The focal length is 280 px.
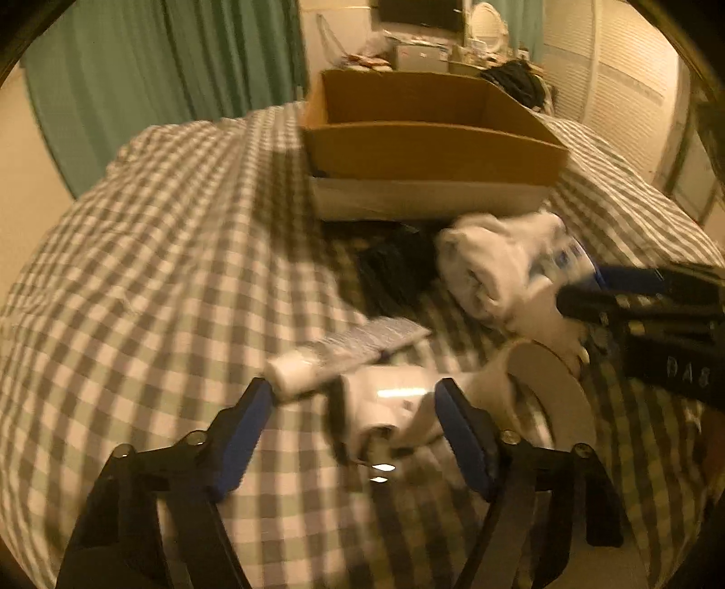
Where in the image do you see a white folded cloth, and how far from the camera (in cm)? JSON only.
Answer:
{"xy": [494, 263], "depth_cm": 16.1}

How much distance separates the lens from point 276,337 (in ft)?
0.482

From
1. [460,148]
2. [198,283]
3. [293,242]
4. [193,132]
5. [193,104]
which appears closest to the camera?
[198,283]

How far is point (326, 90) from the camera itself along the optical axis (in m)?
0.258

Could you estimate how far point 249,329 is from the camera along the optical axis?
0.136m

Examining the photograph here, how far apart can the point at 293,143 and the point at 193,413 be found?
1.136ft

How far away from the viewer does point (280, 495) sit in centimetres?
9.3

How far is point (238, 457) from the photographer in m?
0.075

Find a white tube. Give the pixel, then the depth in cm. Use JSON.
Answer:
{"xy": [345, 354], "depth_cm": 13.9}

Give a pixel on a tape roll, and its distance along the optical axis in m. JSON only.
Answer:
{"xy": [553, 390], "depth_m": 0.136}

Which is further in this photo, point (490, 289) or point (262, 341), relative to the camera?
point (490, 289)

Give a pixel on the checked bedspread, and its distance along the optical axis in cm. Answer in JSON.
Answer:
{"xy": [159, 254], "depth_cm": 15.7}

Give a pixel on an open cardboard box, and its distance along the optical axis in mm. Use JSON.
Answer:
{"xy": [431, 150], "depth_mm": 164}

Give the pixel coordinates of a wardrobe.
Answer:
(635, 100)

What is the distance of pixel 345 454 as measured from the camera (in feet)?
0.400

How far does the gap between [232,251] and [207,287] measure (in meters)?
0.032

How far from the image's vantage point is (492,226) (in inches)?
7.29

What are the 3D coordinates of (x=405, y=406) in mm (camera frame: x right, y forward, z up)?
(24, 116, -43)

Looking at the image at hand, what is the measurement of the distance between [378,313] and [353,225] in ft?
0.304

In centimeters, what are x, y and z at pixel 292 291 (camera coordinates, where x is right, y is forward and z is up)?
(-3.9, 18.0, 1.2)

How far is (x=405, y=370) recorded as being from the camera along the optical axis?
0.434 feet

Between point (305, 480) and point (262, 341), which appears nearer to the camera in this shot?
point (305, 480)

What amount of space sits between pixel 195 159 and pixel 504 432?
352mm
